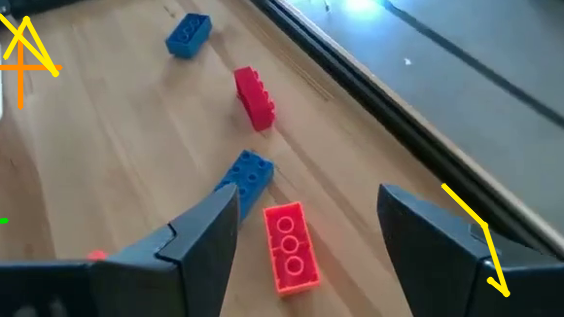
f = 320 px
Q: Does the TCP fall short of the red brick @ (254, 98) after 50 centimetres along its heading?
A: no
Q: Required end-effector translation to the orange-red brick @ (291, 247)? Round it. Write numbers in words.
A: left: zero centimetres, then down: eleven centimetres, then forward: eleven centimetres
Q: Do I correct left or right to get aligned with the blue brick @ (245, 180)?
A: left
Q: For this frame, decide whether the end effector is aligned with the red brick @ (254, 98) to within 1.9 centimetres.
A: no
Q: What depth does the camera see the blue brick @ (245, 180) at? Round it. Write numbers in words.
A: twenty-eight centimetres
